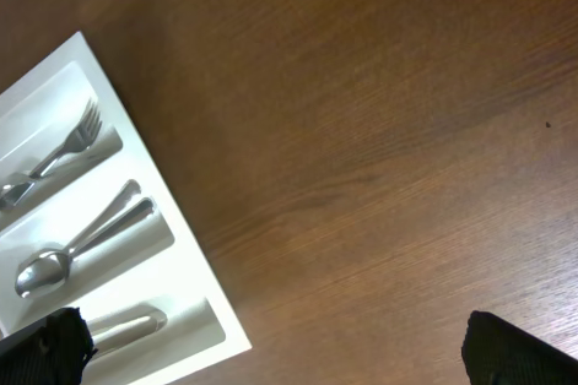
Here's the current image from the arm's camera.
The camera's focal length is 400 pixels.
Relative to the hand, does the metal utensil @ column 43, row 276 fall on the left or right?
left

Report the distance the metal utensil @ column 43, row 276 lies ahead of the fingertips along the gripper's heading. I need it in inches. Just the number.
11.3

